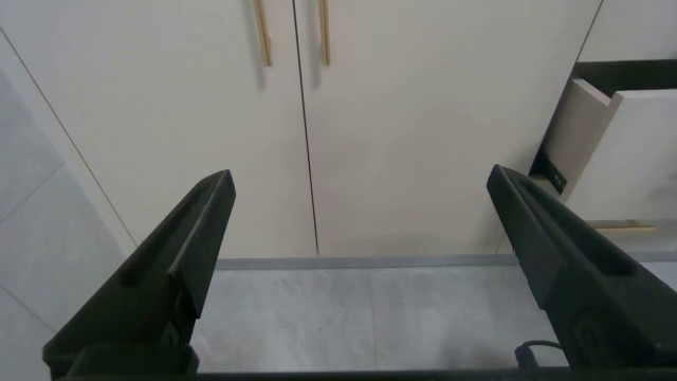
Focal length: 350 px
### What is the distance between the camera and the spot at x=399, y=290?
Roughly 81.7 cm.

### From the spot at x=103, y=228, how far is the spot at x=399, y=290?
Roughly 65.8 cm.

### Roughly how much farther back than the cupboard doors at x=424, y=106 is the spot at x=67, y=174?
Roughly 8.5 cm.

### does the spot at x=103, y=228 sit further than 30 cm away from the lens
Yes.

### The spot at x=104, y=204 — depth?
Roughly 66.0 cm.

